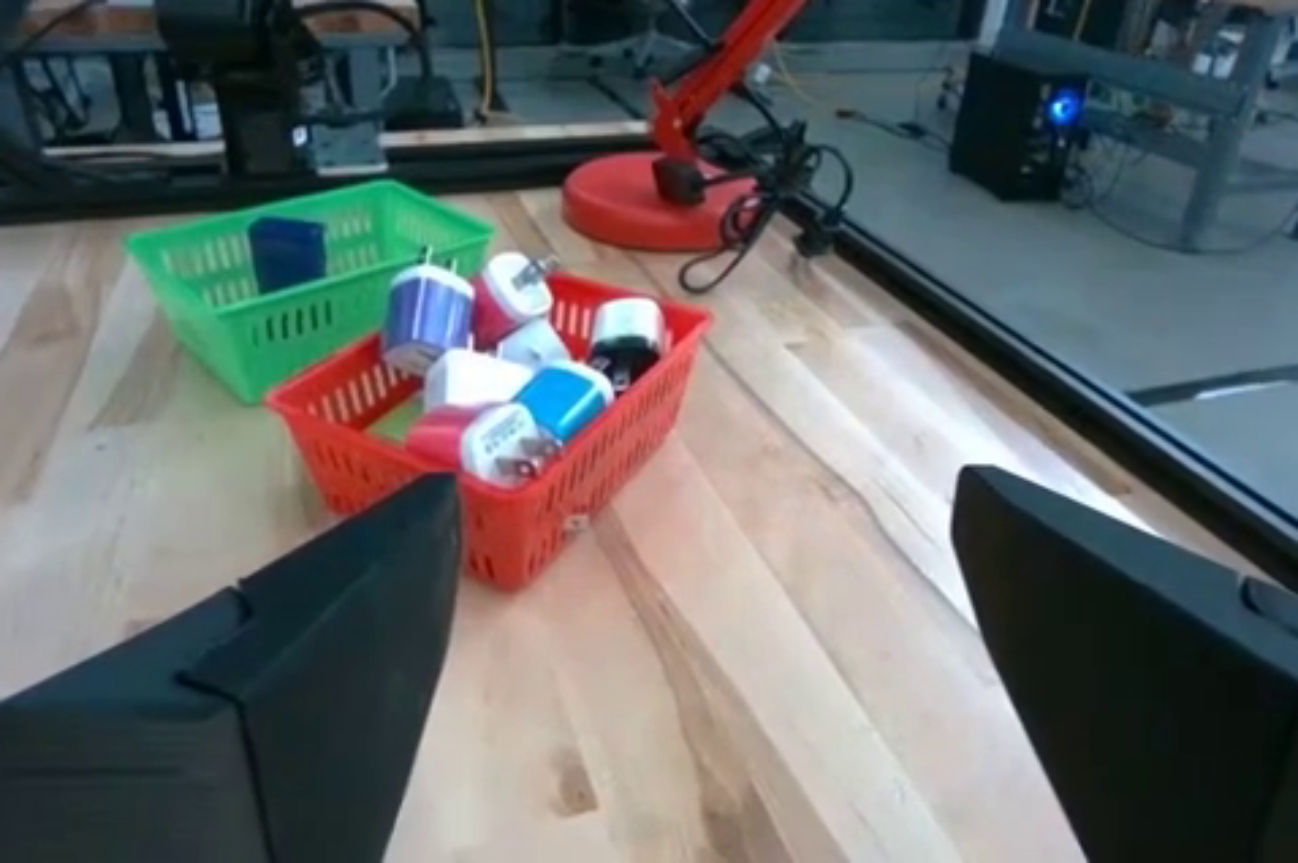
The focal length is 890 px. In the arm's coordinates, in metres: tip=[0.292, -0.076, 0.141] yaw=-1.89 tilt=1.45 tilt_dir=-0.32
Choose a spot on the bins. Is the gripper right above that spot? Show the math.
Bins: at (517, 527)
Going straight down, the gripper lands: below the image
Gap right in the image ~ -0.053 m
Gap up in the image ~ 0.141 m
Image right, in the arm's axes = (cos(yaw), sin(yaw)) = (cos(-1.89), sin(-1.89)) = (-0.314, -0.949)
Image up, in the arm's axes = (-sin(yaw), cos(yaw)) = (0.949, -0.314)
Move = gap right * image right + gap up * image up = -0.053 * (-0.314, -0.949) + 0.141 * (0.949, -0.314) = (0.150, 0.006) m
New position = tip + move = (0.292, -0.076) + (0.150, 0.006) = (0.442, -0.070) m
Distance to move = sqrt(0.150**2 + 0.006**2) = 0.150 m
Lined up (within 0.02 m)? 0.150 >= 0.02, so no
